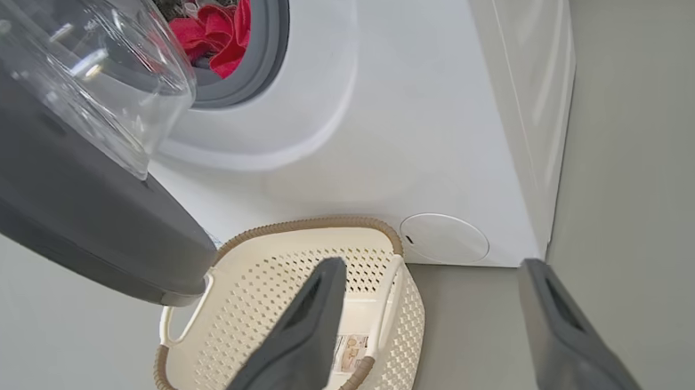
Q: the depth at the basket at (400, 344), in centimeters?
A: 44.0 cm or so.
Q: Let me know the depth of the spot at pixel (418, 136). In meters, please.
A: It's about 0.406 m away.
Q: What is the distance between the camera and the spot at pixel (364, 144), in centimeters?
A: 44.2 cm from the camera.
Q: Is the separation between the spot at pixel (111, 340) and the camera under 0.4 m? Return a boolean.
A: False
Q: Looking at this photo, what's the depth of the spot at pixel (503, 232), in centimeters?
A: Roughly 46.6 cm from the viewpoint.
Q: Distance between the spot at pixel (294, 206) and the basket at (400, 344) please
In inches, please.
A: approx 9.2 in
